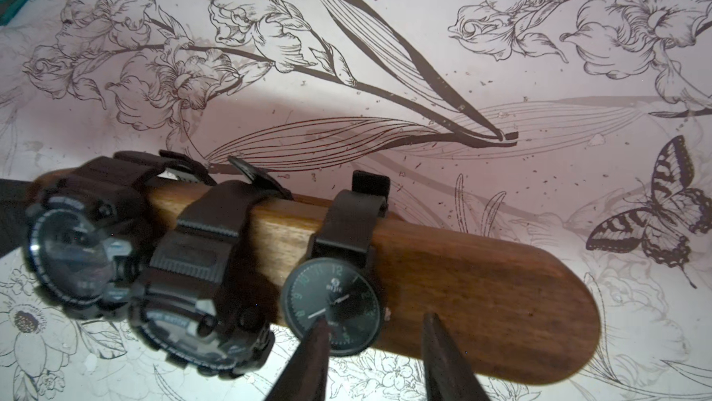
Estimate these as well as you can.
Euclidean distance, fingertips → the stand @ [475, 296] (inches)? Answer in a sentence.
The stand @ [475, 296] sits 1.5 inches from the gripper's fingertips.
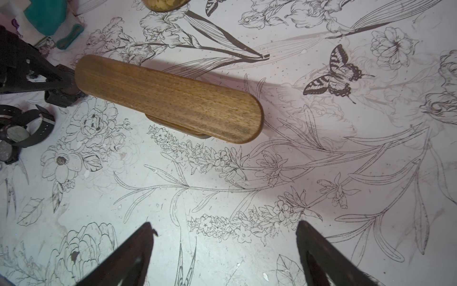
Euclidean distance, fingertips → the stand @ [168, 99] (inches)? Answer in a sentence.
The stand @ [168, 99] sits 5.4 inches from the gripper's fingertips.
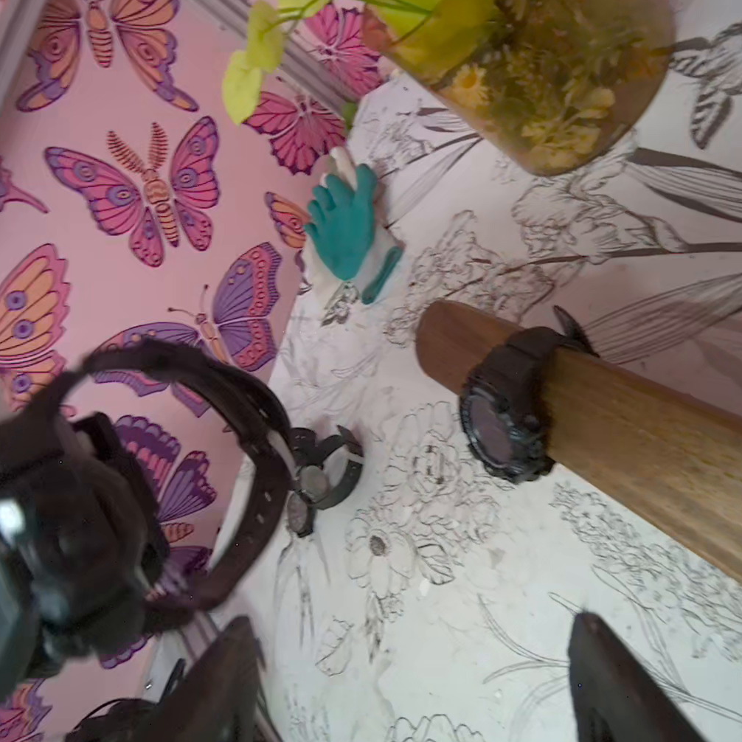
Euclidean distance, fingertips → the stand @ [713, 479] (inches)? Answer in a sentence.
The stand @ [713, 479] sits 5.6 inches from the gripper's fingertips.
